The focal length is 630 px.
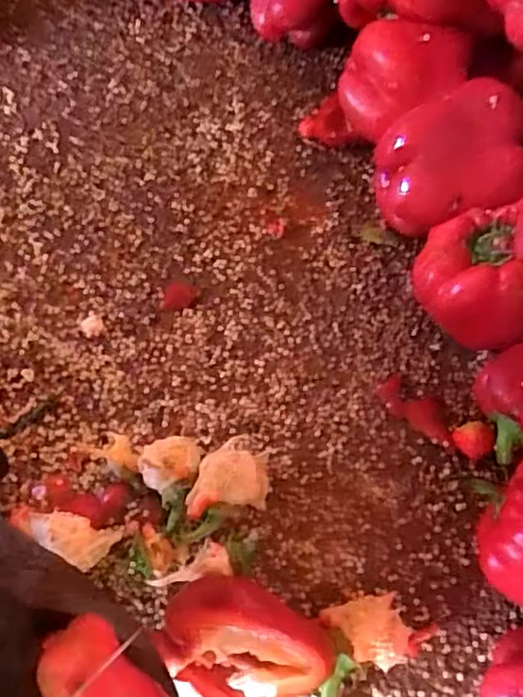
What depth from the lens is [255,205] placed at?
542mm

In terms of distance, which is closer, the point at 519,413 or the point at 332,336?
the point at 519,413

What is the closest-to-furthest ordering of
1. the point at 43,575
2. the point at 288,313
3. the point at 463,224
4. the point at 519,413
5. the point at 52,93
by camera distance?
the point at 43,575, the point at 519,413, the point at 463,224, the point at 288,313, the point at 52,93

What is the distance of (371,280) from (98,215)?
229mm

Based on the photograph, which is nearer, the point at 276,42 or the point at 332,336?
the point at 332,336

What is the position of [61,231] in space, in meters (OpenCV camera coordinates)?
(-0.162, -0.093, 0.534)

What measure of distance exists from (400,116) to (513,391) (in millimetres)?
232

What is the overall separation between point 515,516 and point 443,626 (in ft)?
0.31

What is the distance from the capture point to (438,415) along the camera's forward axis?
45.5 centimetres

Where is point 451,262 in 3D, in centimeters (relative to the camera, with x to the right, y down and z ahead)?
(12.8, -5.6, 43.4)

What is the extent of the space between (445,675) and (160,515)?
0.22 meters

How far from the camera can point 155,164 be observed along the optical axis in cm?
56.0

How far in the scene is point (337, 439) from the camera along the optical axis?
451mm

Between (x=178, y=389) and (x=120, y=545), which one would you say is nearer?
(x=120, y=545)

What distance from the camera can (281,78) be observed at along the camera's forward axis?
60.1cm

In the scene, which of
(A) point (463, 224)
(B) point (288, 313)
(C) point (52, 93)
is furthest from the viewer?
(C) point (52, 93)

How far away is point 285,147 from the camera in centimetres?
56.4

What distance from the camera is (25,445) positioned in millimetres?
457

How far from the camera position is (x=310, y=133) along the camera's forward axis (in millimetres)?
562

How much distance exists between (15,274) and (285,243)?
217 mm

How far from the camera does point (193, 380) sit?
1.555 feet

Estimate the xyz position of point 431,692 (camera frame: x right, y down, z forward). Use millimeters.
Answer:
(109, 221, 383)

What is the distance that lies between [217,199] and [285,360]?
0.517 ft
